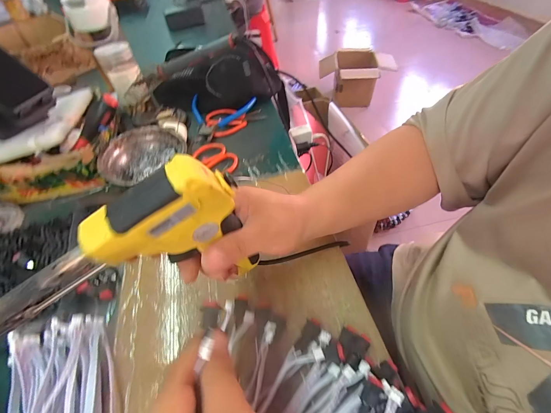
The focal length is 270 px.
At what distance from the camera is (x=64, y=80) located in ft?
2.257

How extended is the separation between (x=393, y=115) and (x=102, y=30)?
1840 mm

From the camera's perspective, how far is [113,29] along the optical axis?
529 mm

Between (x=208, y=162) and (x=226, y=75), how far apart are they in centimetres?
20.0

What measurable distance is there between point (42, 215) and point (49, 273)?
0.907 feet

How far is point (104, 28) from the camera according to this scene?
0.513 m

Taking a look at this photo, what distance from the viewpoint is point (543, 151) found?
0.680ft

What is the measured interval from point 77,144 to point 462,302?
51.2 cm

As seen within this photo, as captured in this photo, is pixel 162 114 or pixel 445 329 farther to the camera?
pixel 162 114

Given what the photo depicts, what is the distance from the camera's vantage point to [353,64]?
6.163ft

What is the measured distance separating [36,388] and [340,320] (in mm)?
285

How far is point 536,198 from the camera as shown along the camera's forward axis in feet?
0.675

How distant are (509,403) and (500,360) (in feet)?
0.095

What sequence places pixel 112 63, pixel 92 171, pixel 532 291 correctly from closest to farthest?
pixel 532 291, pixel 92 171, pixel 112 63

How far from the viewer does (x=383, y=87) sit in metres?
1.658

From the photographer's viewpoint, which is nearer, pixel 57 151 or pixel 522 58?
pixel 522 58

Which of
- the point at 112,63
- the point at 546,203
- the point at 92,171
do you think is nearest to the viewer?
the point at 546,203

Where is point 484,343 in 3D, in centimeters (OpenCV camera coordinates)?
(18.2, 11.9, 23.2)

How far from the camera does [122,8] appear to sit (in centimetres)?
101.3

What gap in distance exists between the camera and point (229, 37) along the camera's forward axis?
0.388 meters

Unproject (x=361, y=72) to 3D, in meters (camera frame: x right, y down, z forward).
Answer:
(0.512, -0.797, 1.575)

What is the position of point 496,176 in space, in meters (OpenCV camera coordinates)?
(0.210, -0.029, 0.254)

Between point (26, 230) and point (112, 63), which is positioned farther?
point (112, 63)
